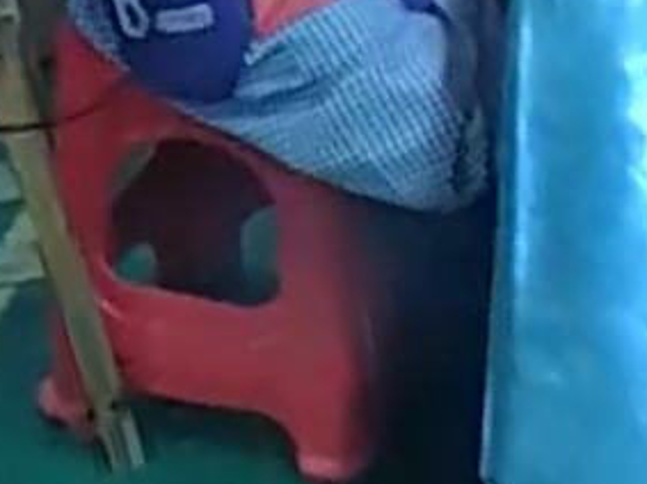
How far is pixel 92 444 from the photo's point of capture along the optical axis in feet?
5.198

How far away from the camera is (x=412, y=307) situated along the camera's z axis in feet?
4.597

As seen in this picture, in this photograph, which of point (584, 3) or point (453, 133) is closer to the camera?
point (584, 3)

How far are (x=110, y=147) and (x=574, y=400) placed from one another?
0.936m

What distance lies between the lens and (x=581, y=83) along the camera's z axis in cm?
75.4

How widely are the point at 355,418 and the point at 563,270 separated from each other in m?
0.894

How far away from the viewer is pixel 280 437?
1.535 m

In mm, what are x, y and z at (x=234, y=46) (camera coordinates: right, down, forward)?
(-79, -175, 1389)

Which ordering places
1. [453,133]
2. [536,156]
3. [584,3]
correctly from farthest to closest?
[453,133]
[584,3]
[536,156]

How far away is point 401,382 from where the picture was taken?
1.448 m

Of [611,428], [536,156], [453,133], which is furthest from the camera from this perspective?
[453,133]

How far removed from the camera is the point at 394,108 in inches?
51.38

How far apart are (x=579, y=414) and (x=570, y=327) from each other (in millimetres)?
46

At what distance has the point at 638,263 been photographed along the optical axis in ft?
2.037

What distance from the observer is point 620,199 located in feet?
2.167

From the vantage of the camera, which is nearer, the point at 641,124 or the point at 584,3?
the point at 641,124

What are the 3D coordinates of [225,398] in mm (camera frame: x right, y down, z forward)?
(-95, 153, 1537)

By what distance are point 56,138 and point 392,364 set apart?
36.9 cm

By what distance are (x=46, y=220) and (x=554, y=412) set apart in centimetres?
100.3

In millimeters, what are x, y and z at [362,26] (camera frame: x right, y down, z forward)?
(33, -184, 1313)

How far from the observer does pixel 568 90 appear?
0.744 metres

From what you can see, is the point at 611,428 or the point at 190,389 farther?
the point at 190,389

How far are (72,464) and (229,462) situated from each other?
0.164 meters
